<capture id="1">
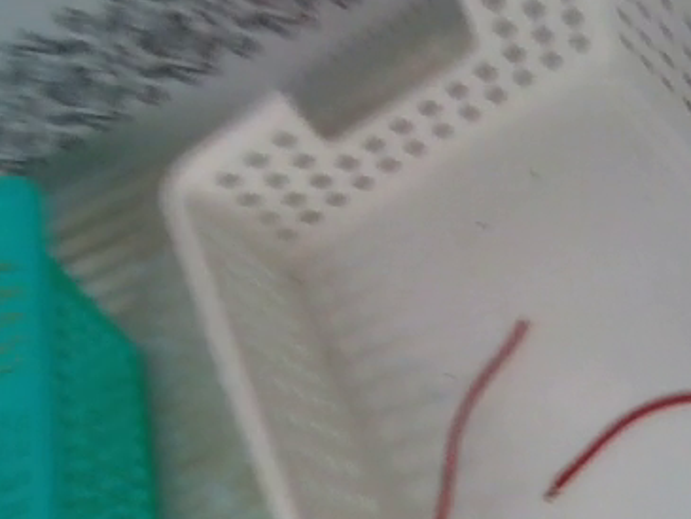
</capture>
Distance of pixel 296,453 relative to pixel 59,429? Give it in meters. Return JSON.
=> {"answer_m": 0.083}
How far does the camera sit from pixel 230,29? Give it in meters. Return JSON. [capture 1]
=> {"answer_m": 0.394}
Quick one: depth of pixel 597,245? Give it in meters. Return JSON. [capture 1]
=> {"answer_m": 0.310}
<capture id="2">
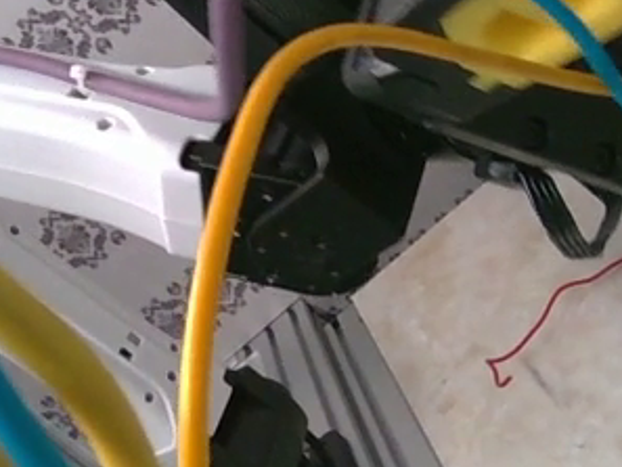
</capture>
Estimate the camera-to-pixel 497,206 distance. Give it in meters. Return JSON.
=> {"answer_m": 0.708}
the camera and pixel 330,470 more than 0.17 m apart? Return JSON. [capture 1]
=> {"answer": true}
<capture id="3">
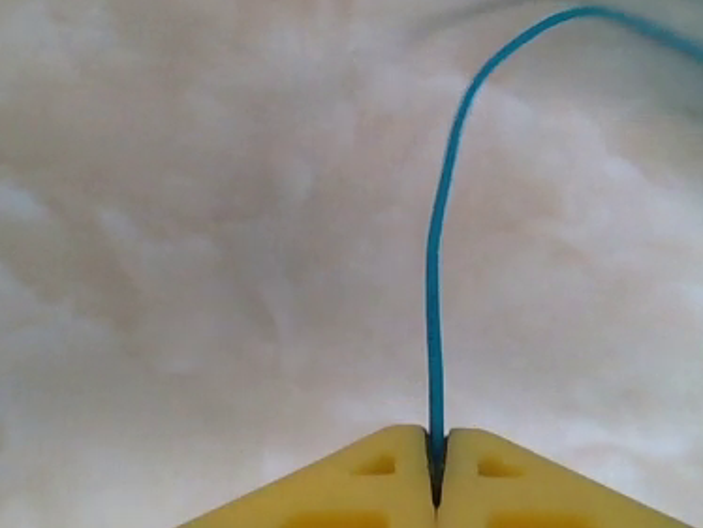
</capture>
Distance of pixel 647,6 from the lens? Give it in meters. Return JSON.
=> {"answer_m": 0.148}
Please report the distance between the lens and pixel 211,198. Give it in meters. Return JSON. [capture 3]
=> {"answer_m": 0.136}
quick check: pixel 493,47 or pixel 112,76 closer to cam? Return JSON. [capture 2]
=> {"answer": "pixel 493,47"}
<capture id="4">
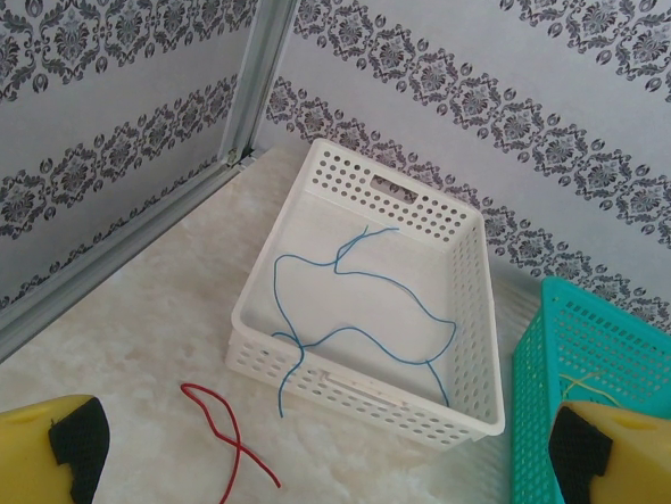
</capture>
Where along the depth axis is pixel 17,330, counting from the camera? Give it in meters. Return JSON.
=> {"answer_m": 0.382}
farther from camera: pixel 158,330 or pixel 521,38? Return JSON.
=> {"answer": "pixel 521,38"}
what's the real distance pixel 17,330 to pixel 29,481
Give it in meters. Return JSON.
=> {"answer_m": 0.388}
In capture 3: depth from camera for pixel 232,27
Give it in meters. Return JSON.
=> {"answer_m": 0.137}
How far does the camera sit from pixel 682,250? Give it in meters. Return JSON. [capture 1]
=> {"answer_m": 0.293}
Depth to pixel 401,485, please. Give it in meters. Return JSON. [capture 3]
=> {"answer_m": 0.078}
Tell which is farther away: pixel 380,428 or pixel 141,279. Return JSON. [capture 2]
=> {"answer": "pixel 141,279"}
